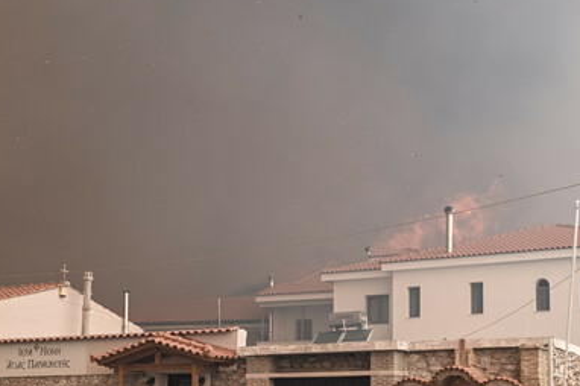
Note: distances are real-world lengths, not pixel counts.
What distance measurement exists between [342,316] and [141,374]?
17617mm

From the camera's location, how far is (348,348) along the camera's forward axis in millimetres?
27616

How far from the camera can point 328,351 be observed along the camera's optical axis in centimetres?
2786

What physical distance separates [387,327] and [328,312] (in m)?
8.31

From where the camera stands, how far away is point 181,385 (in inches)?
1176

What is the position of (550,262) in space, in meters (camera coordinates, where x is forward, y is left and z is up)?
(49.78, -13.13, -3.48)

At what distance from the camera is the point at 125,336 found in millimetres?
30748

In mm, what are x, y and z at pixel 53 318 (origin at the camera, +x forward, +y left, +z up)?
(39723, 9377, -4982)

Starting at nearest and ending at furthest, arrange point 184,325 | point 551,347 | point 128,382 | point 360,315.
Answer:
1. point 551,347
2. point 128,382
3. point 360,315
4. point 184,325

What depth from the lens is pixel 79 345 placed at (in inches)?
1245

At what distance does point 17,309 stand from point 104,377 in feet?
26.5

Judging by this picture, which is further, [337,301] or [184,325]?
[184,325]

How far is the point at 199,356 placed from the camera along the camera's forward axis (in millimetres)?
28463

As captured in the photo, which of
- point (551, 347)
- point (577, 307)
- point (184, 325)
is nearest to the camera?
point (551, 347)

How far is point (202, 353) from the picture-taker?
28.5m

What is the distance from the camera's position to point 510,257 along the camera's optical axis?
5062 centimetres

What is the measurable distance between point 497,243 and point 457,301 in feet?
12.5

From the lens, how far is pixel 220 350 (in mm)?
29511

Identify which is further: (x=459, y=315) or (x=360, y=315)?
(x=459, y=315)

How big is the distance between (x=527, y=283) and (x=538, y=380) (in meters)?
25.9

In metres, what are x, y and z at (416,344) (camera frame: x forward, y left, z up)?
(26.96, -3.46, -4.12)

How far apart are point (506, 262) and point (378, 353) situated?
25.1 metres

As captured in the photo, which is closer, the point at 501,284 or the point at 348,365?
the point at 348,365
